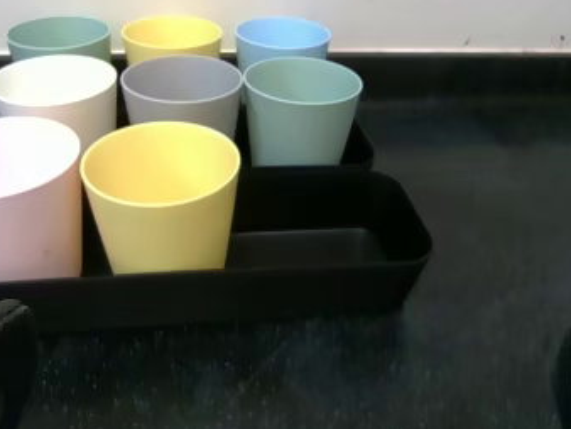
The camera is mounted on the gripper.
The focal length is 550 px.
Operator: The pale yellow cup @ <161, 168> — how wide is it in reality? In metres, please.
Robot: Around 0.063 metres, I'd say.
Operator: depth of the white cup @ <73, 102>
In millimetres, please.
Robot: 309 millimetres from the camera.
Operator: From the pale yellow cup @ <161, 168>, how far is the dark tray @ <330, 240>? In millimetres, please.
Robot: ~119 millimetres
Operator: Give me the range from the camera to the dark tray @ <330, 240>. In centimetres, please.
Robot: The dark tray @ <330, 240> sits about 34.6 centimetres away.
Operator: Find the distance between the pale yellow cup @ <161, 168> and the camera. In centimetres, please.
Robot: Maybe 29.4 centimetres.
